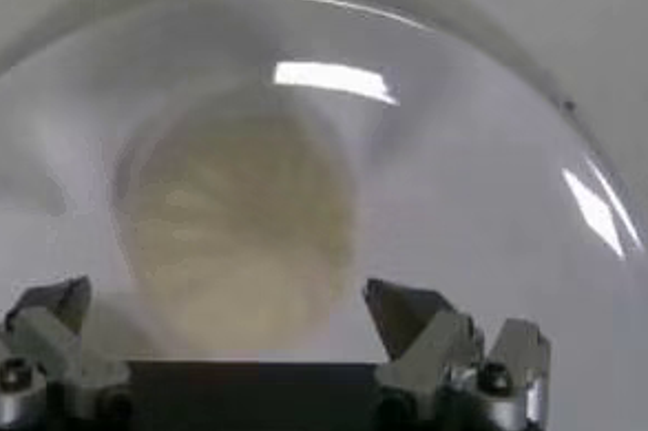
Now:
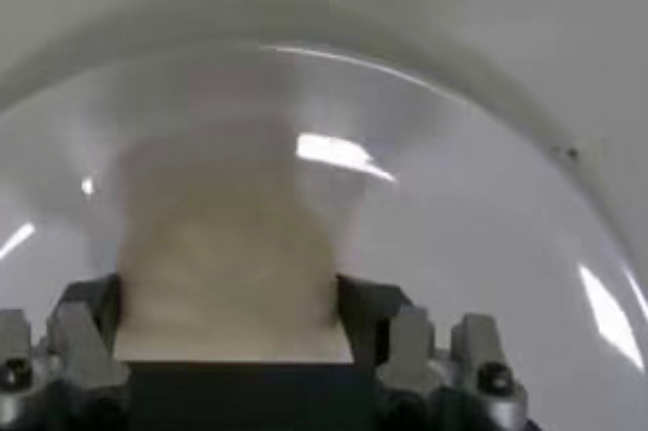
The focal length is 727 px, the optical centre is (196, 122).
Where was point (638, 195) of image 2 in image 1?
[631, 145]
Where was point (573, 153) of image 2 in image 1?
[570, 105]
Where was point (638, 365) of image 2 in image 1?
[633, 306]
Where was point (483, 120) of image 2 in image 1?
[485, 69]
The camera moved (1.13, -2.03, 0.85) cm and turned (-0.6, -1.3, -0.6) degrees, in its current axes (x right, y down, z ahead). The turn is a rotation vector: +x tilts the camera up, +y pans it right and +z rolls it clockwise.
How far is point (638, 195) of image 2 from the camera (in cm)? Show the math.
In image 1: (631, 145)
Lens distortion: small
Corrected for the turn = (631, 145) rotated by (0.6, 1.3, 0.6) degrees = (653, 142)
Disparity in y = 142 - 195 = -53 px
Pixels from centre = 142 - 122 = 20 px
Depth = (focal length × move down - pixels from centre × move ahead) / disparity = (727 × (-2.03) - 20 × 0.85) / (-53) = (-1475.81 - 17) / (-53) = -1492.81 / (-53) = 28.2 cm
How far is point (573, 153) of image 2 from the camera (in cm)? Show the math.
In image 1: (570, 105)
Lens distortion: small
Corrected for the turn = (570, 105) rotated by (0.6, 1.3, 0.6) degrees = (591, 101)
Disparity in y = 101 - 153 = -52 px
Pixels from centre = 101 - 122 = -21 px
Depth = (focal length × move down - pixels from centre × move ahead) / disparity = (727 × (-2.03) - (-21) × 0.85) / (-52) = (-1475.81 - (-17.85)) / (-52) = -1457.96 / (-52) = 28.0 cm
